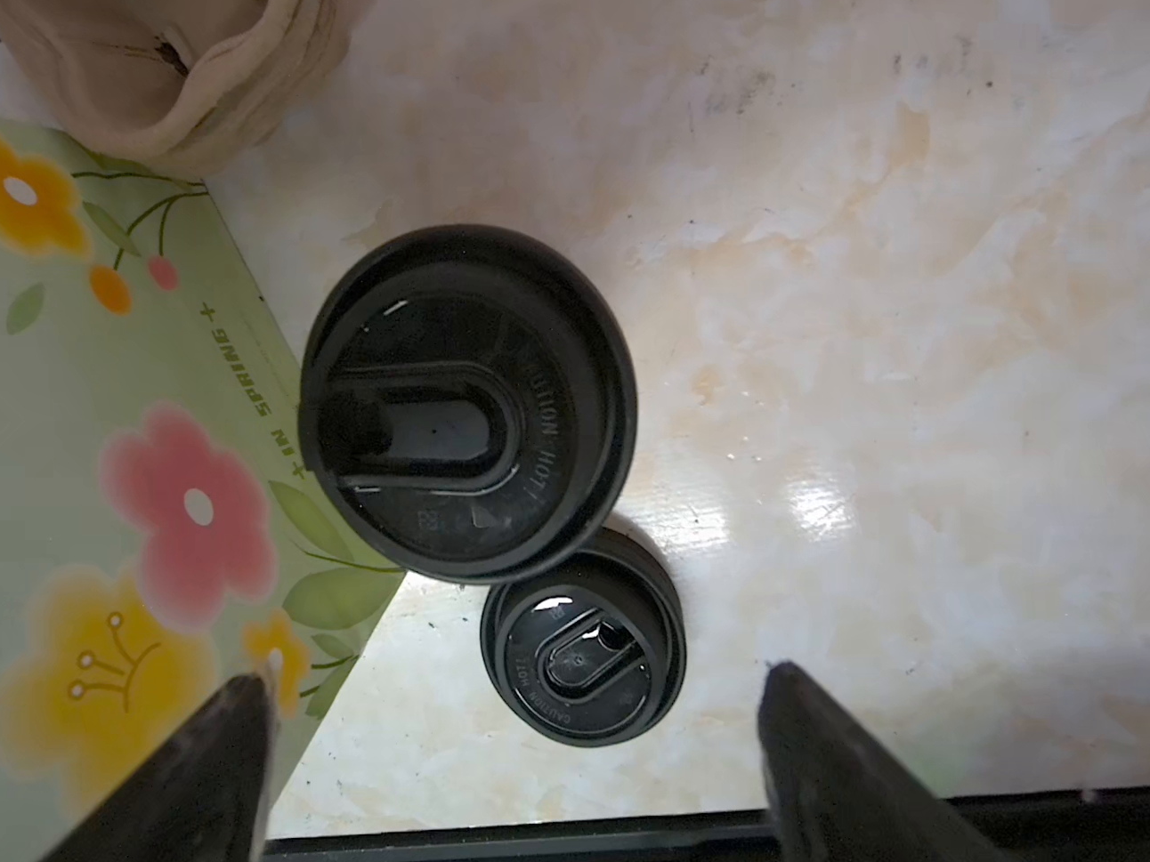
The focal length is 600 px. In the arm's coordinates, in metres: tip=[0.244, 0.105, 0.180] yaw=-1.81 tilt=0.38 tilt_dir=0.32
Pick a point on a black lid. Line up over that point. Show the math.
Black lid: pixel (469, 405)
Spot straight below the gripper: (551, 549)
Error right in the image ≈ -0.019 m
Error up in the image ≈ 0.033 m
Image right, in the arm's axes = (cos(yaw), sin(yaw)) = (cos(-1.81), sin(-1.81)) = (-0.237, -0.972)
Image up, in the arm's axes = (-sin(yaw), cos(yaw)) = (0.972, -0.237)
Move = error right * image right + error up * image up = -0.019 * (-0.237, -0.972) + 0.033 * (0.972, -0.237) = (0.037, 0.011) m
Goal = tip + move = (0.244, 0.105) + (0.037, 0.011) = (0.281, 0.116) m
Distance to move = sqrt(0.037^2 + 0.011^2) = 0.039 m
Lined up before the move (within 0.02 m)? 0.039 >= 0.02, so no
